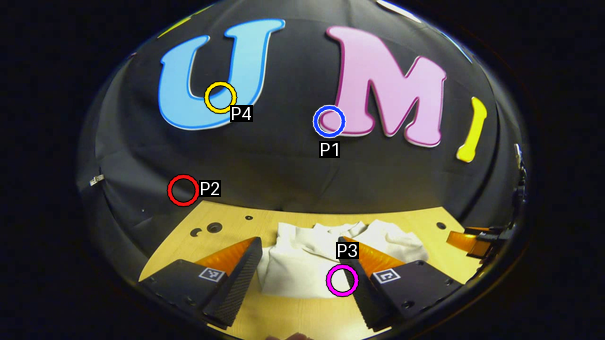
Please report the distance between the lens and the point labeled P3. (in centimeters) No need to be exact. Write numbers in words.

twenty-two centimetres

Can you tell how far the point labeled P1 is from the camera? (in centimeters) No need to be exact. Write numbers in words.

twenty-eight centimetres

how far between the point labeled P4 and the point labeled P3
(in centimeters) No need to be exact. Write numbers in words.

forty-nine centimetres

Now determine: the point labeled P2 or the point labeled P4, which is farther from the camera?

the point labeled P2

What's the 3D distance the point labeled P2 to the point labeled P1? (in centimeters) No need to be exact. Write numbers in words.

fifty-five centimetres

